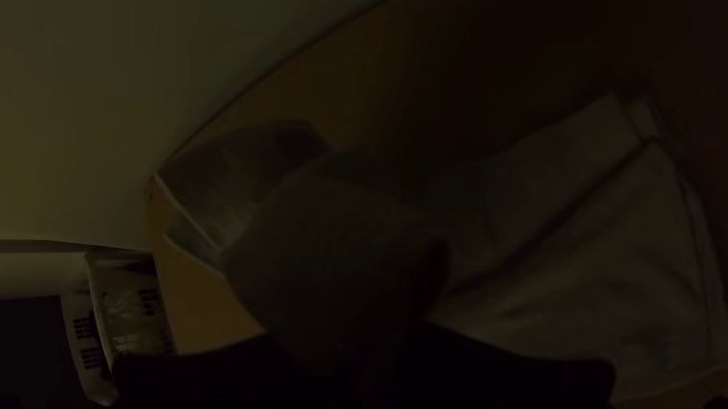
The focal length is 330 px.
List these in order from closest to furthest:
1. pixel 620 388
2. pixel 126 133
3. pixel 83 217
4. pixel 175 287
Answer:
pixel 620 388 < pixel 126 133 < pixel 175 287 < pixel 83 217

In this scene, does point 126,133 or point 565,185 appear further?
point 126,133

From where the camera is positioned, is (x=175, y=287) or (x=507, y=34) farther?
(x=175, y=287)

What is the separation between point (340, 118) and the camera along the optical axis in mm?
300

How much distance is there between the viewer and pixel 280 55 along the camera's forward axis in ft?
1.114

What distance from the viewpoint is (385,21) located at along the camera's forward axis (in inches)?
11.42

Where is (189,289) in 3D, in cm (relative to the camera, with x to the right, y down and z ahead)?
(-22.7, 10.8, 38.1)

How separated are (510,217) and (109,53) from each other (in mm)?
379

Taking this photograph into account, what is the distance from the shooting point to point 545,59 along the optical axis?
0.731 feet

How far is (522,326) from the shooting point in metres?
0.211

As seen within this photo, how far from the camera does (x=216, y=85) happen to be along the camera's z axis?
34.3 cm

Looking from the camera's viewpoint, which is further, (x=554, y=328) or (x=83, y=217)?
(x=83, y=217)

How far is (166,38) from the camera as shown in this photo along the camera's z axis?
0.247m

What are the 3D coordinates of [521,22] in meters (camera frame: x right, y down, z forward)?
(0.134, -0.160, 0.233)

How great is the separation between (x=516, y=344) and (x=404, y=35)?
0.917ft

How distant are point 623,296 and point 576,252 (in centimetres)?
5.3

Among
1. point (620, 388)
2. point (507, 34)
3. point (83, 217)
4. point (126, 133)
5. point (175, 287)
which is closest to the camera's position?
point (620, 388)

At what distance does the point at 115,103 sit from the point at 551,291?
17.96 inches

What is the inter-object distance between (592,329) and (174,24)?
1.408ft

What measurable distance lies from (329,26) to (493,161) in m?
0.228

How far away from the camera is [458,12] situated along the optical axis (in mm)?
258

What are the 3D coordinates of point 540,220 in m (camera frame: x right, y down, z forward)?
(0.124, 0.010, 0.210)

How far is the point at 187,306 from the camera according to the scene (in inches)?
15.01
